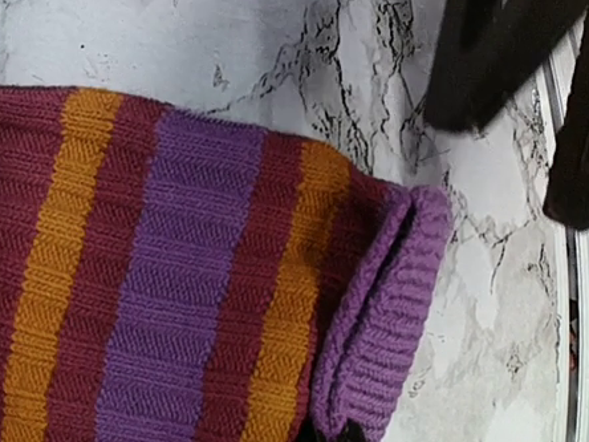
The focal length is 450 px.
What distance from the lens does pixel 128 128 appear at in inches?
3.58

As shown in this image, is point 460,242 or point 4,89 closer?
point 4,89

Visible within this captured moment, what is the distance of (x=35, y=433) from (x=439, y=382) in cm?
10.0

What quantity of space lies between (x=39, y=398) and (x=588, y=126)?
13.7cm

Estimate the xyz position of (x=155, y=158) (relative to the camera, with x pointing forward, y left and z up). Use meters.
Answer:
(0.092, 0.030, 0.013)

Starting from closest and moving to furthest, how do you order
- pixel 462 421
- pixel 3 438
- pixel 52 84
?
pixel 3 438 → pixel 52 84 → pixel 462 421

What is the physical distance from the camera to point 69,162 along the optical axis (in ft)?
0.278

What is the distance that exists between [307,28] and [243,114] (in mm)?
34

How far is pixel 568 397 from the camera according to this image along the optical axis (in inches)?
5.29

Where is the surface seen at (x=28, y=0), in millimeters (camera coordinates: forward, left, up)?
(92, 69, 55)

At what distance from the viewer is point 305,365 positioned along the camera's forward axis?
0.088 meters

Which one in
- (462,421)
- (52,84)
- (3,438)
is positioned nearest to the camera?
(3,438)

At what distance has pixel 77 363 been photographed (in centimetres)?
7.9

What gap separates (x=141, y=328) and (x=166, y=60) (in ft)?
0.207

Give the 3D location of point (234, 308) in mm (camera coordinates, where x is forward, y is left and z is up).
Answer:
(91, 12, -18)

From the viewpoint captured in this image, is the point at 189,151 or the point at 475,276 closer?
the point at 189,151

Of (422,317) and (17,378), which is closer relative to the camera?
(17,378)

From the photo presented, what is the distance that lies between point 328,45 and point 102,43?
61 mm

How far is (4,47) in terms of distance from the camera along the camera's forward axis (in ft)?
0.290

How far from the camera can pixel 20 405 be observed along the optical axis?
0.072 m

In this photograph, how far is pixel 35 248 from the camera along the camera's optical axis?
79mm

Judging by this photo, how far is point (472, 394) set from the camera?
0.117 metres

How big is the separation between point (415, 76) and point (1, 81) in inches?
4.52
